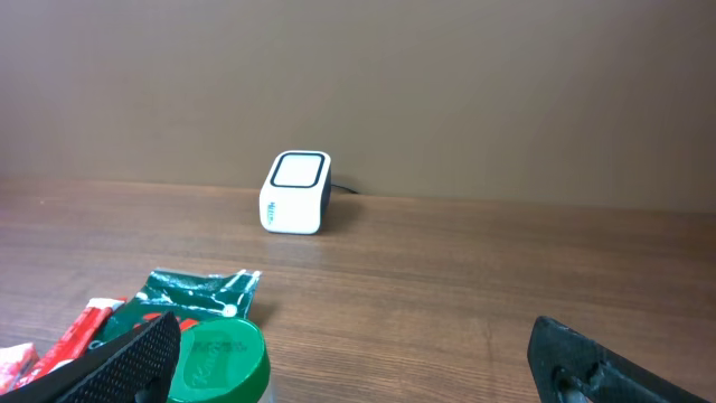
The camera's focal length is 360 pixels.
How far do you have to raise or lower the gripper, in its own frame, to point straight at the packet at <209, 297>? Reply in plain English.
The up/down offset of the packet at <209, 297> from the tool axis, in the end effector's frame, is 169 millimeters down.
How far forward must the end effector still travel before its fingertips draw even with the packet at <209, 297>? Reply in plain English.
The along-axis distance from the fingertips to the packet at <209, 297> works out to 219 millimeters.
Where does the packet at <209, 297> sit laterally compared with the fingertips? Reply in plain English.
The TCP must translate sideways to align with the packet at <209, 297>, by 148 millimeters to the left.
